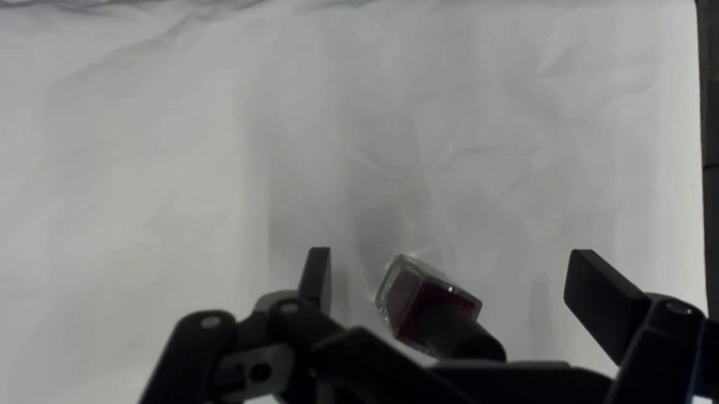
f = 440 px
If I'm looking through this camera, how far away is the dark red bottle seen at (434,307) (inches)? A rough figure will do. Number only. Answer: 6
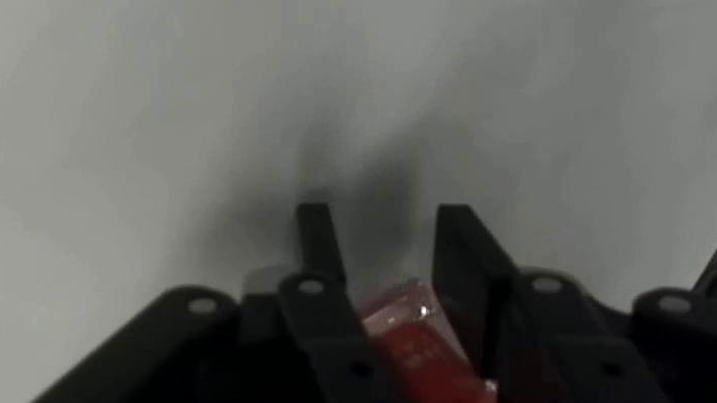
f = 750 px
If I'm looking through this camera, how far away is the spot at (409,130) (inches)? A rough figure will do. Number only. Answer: 7
